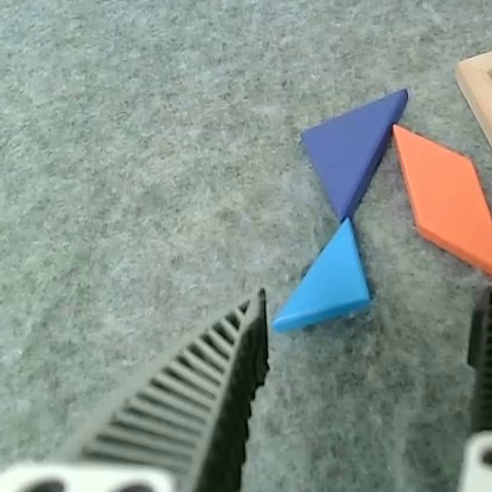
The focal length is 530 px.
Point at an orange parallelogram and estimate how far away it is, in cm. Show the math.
Location: (450, 201)
Edge pixels: (413, 216), (483, 192)
Span in the image = sqrt((483 - 413)^2 + (216 - 192)^2) = 74 px
True span: about 2.7 cm
Depth = focal length * true span / span in the image = 530 * 2.7 / 74 = 19.3 cm
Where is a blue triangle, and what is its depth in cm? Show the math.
Location: (328, 284)
Edge pixels: (307, 272), (359, 309)
Span in the image = sqrt((359 - 307)^2 + (309 - 272)^2) = 64 px
True span: about 2.2 cm
Depth = focal length * true span / span in the image = 530 * 2.2 / 64 = 18.2 cm
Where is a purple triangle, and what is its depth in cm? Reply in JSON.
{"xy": [352, 144], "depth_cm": 21.2}
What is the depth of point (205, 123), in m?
0.240
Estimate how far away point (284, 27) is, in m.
0.262
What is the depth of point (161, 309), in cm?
19.7
